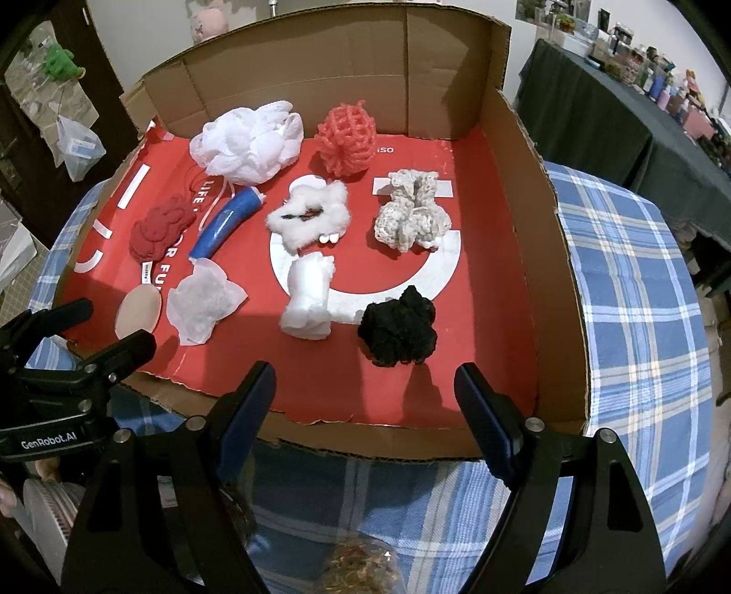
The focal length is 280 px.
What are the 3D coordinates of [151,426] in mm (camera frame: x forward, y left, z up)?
(141, 150, -97)

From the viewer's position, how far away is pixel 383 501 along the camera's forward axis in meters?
0.120

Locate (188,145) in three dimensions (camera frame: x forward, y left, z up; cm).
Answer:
(25.0, 20.2, 16.9)

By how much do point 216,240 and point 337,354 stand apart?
5.03 inches

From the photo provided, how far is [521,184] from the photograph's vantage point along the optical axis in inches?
5.48

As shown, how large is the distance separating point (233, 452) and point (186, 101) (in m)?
0.326

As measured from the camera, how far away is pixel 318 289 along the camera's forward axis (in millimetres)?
159

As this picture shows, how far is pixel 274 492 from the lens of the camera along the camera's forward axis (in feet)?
0.410

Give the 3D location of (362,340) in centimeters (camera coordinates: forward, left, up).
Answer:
(16.3, 0.0, -2.8)

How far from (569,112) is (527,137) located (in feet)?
2.458

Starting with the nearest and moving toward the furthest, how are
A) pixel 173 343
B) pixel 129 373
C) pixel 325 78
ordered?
pixel 129 373
pixel 173 343
pixel 325 78

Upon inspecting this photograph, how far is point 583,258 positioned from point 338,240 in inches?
7.77

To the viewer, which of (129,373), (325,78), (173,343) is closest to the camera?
(129,373)

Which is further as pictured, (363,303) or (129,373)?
(363,303)

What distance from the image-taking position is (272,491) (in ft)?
0.411

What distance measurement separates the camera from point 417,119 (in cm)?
22.6

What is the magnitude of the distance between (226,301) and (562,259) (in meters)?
0.188

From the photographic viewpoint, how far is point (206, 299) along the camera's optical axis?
0.166 m

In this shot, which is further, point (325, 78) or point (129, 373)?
point (325, 78)

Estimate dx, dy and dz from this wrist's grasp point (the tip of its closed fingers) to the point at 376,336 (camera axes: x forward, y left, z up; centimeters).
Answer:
(0.8, -0.5, 1.4)

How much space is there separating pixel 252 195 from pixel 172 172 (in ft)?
0.450

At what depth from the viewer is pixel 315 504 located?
0.399 ft

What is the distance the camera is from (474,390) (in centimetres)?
8.8

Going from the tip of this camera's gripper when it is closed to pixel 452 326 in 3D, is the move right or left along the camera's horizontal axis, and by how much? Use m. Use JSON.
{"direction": "right", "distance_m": 0.052}

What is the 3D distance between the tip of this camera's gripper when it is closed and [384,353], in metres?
0.014

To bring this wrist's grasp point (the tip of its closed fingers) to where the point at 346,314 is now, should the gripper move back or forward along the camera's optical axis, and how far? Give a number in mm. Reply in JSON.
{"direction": "forward", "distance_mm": 42}
